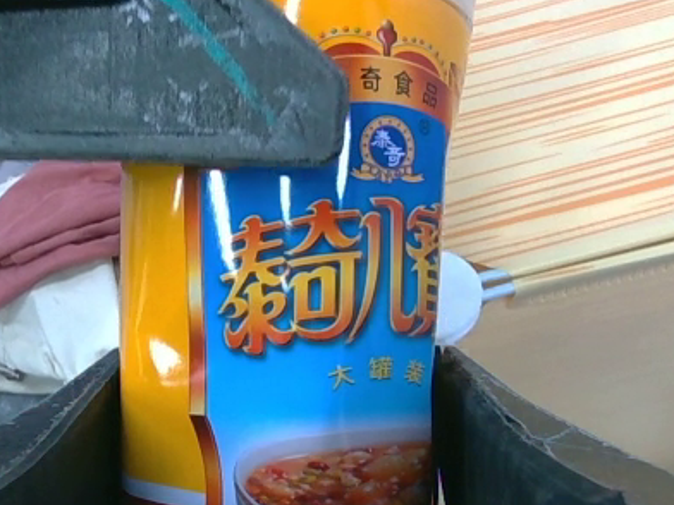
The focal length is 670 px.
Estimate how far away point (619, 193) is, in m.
0.239
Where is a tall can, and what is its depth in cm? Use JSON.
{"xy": [281, 289], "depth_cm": 9.9}
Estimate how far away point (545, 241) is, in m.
0.233
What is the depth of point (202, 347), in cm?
10.2
